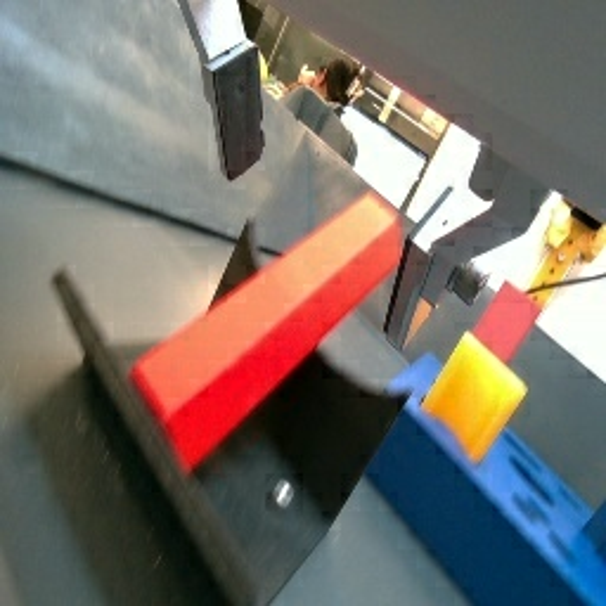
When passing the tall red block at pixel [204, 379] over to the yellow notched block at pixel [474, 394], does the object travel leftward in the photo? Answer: no
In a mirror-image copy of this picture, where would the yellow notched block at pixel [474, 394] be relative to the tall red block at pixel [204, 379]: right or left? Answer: left
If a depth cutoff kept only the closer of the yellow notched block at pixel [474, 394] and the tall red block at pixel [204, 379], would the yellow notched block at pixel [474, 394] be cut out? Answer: yes
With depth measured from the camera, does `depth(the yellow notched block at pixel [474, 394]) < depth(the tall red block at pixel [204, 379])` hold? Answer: no
